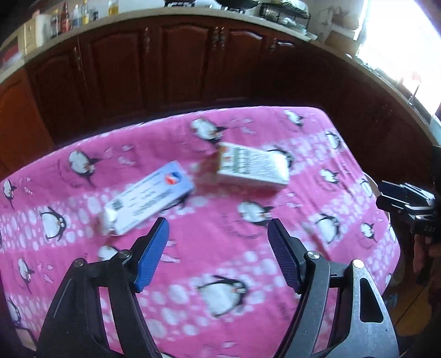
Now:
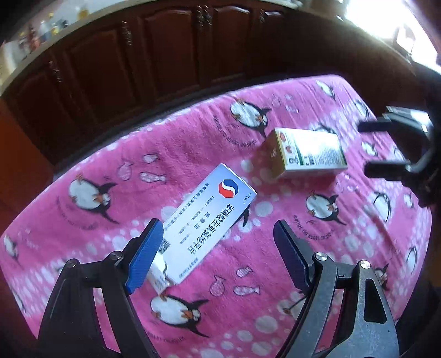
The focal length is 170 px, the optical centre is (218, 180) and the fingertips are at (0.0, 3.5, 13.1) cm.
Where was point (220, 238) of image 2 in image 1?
[158, 210]
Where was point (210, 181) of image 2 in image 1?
[162, 171]
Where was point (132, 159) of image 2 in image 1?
[115, 146]
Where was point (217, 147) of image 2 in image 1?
[175, 149]
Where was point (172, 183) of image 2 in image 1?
[137, 168]
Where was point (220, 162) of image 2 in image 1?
[174, 160]
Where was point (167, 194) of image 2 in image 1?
[132, 175]
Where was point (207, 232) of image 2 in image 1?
[149, 203]
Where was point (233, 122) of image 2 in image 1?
[193, 133]
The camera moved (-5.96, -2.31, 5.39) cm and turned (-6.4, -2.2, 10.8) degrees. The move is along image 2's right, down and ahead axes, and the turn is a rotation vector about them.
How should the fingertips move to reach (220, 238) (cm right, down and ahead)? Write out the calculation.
Match in image 1: (158, 210)
Lens distortion: too large to triangulate
Depth ≈ 13.9 cm
Right of the camera ≈ 0.2 cm
Down from the camera ≈ 4.9 cm
From the fingertips = (right, down, depth) − fingertips = (0.2, 4.9, 13.9) − (0.0, 3.5, 13.1) = (0.2, 1.4, 0.8) cm
If I closed now, would that point be between the fingertips? maybe
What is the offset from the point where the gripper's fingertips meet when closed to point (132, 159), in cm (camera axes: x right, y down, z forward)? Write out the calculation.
Match in image 1: (115, 146)
Lens distortion: too large to triangulate
Depth ≈ 14.5 cm
Right of the camera ≈ -8.1 cm
Down from the camera ≈ -2.0 cm
From the fingertips = (right, down, depth) − fingertips = (-8.1, -2.0, 14.5) − (0.0, 3.5, 13.1) = (-8.1, -5.5, 1.4) cm
If I closed now, would that point be between the fingertips? no
